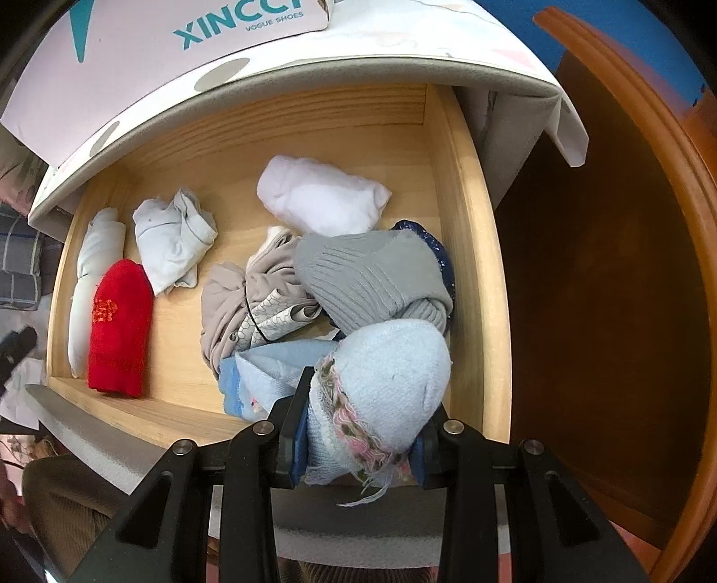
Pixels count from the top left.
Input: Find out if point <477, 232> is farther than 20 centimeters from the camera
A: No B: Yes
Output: A
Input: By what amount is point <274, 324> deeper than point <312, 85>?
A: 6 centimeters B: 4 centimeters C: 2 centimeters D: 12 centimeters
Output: A
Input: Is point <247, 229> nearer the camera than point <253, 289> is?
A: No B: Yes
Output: A
